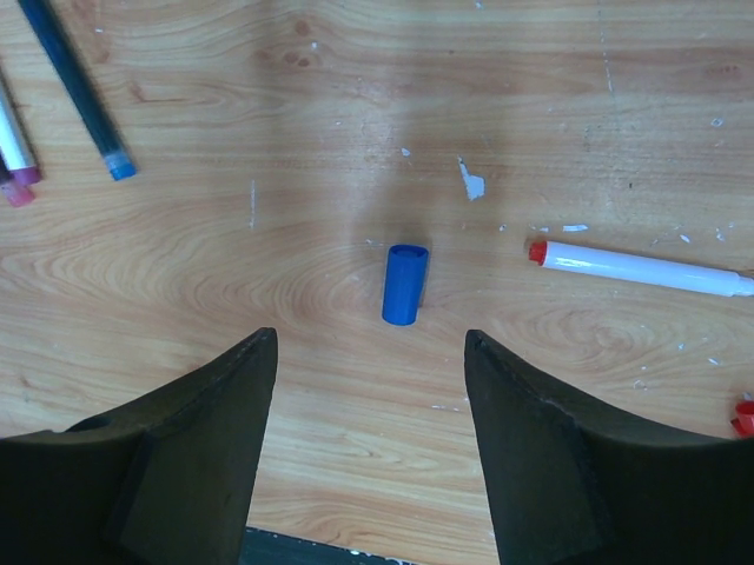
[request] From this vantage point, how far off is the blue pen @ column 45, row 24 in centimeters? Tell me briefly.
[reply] Estimated at 18cm.
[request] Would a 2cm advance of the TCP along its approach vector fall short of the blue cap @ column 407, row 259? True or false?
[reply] True
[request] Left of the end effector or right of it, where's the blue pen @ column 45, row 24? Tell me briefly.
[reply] Hmm, left.
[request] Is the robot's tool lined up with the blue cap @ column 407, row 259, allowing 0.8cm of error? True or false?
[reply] False
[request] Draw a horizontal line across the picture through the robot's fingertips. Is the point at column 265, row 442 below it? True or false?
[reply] True.
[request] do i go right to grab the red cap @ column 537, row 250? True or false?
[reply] True
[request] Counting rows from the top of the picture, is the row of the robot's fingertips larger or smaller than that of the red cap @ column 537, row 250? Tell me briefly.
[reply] The row number is larger for the robot's fingertips.
